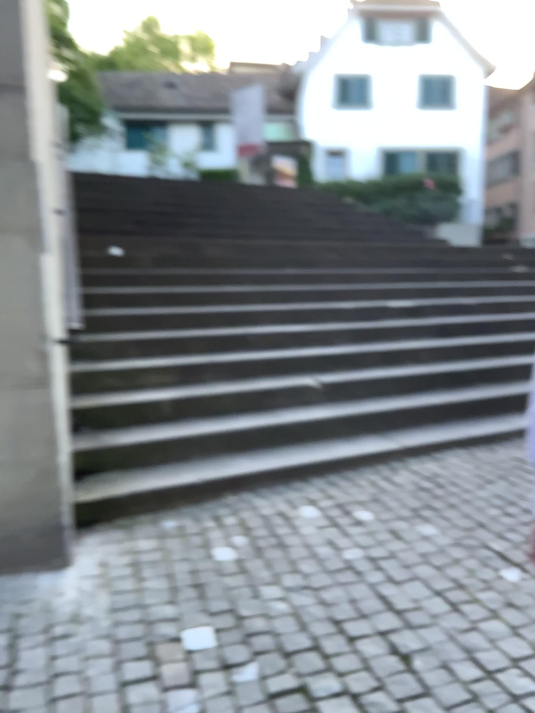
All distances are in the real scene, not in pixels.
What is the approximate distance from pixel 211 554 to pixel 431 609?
0.93 m

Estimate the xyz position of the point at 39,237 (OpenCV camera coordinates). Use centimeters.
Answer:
(-88, -44, 235)

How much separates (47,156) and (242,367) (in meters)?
2.23

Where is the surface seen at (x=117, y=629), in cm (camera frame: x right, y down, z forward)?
(-52, 97, 209)

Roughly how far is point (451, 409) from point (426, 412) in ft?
0.74

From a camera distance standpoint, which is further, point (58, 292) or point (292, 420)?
point (292, 420)

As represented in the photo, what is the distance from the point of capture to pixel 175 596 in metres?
2.29

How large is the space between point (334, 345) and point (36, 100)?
311 cm

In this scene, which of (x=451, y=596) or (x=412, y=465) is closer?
(x=451, y=596)

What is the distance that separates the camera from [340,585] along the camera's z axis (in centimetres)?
237

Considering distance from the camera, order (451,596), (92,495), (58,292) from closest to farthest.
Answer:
(451,596), (58,292), (92,495)

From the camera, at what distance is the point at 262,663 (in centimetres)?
192

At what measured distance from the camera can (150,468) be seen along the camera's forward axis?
10.7 feet

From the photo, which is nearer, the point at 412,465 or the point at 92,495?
the point at 92,495

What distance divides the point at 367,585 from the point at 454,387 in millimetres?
2608

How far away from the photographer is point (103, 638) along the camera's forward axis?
205 centimetres

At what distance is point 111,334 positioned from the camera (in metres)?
4.32

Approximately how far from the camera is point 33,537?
2463 millimetres

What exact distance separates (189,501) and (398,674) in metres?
1.50

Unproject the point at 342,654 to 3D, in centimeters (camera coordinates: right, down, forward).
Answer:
(25, 100, 197)

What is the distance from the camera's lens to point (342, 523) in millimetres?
2885

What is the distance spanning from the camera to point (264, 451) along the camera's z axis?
3.53m

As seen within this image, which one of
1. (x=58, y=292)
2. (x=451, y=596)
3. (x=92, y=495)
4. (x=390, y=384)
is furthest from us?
(x=390, y=384)
